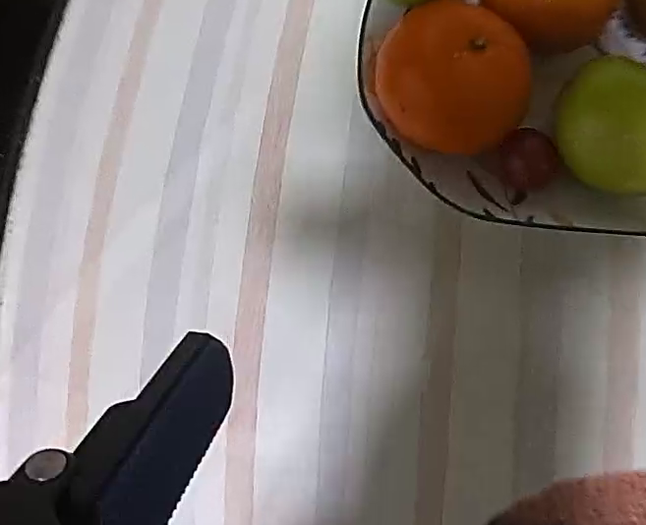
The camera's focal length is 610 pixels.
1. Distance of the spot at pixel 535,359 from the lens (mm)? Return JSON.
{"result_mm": 241}
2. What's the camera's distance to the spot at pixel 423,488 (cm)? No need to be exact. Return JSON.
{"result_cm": 24}
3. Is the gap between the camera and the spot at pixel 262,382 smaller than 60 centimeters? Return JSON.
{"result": true}
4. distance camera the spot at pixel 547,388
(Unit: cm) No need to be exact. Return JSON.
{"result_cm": 24}
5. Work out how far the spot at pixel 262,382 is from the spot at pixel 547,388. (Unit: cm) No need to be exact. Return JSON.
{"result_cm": 12}
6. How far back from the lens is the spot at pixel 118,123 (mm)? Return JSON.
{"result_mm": 290}
